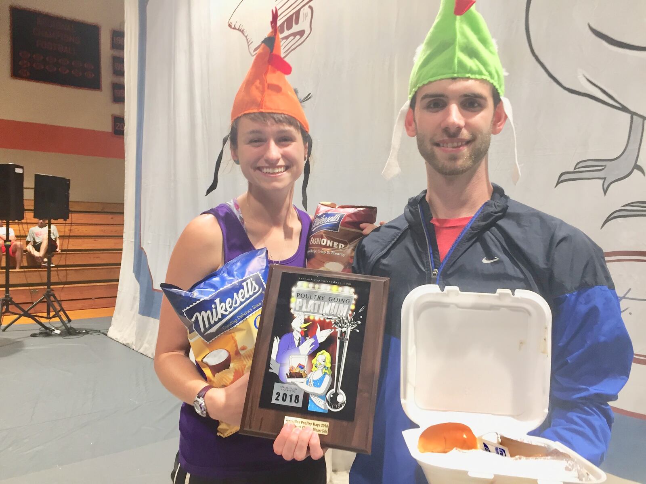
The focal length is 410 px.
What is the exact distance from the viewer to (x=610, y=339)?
1.95 feet

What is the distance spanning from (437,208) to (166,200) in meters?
2.27

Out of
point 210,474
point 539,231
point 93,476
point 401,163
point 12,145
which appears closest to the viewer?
point 539,231

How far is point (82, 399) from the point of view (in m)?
2.46

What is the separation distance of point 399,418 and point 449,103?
53 centimetres

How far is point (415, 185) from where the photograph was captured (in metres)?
1.23

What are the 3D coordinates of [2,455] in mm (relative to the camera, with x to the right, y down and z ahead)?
(-1452, 968, 1864)

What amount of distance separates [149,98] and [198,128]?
737 mm

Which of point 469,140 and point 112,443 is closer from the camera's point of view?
point 469,140

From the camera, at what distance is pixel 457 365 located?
2.17ft

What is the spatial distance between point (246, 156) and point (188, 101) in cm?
175

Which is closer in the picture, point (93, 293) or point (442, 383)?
point (442, 383)

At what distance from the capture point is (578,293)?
61 cm

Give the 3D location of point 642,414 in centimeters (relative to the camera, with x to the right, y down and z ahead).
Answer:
(65, 35, 84)

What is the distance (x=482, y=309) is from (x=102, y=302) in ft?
19.6

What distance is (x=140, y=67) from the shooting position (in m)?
2.89

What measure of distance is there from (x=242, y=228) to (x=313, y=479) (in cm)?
58

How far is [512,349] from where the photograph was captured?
2.11 feet

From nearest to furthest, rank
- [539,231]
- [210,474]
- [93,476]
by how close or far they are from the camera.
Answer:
[539,231] < [210,474] < [93,476]

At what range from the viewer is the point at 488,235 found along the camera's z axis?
672 millimetres

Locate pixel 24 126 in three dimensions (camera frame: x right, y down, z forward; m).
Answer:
(-3.89, -1.51, 5.36)

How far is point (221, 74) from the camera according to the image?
2127mm
